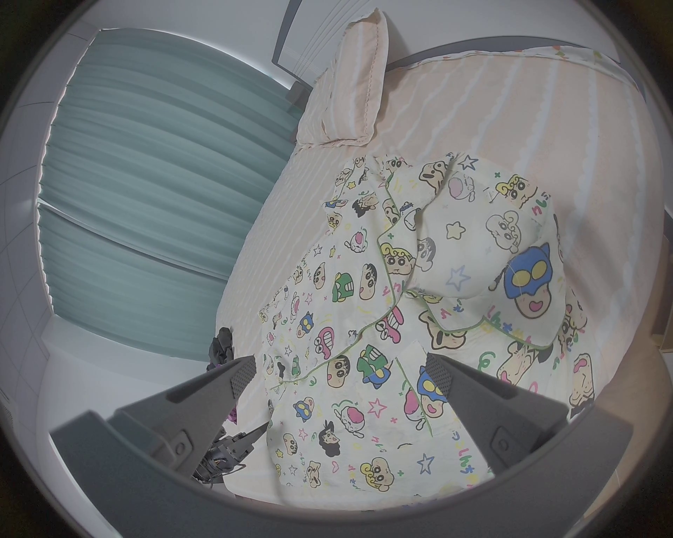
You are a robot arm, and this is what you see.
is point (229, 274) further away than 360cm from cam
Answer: nope
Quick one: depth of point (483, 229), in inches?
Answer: 5.9in
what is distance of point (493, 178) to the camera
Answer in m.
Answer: 0.152m
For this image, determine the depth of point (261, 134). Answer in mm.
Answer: 1154mm
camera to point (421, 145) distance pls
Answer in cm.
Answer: 25.6cm
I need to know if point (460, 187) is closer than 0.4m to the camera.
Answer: yep
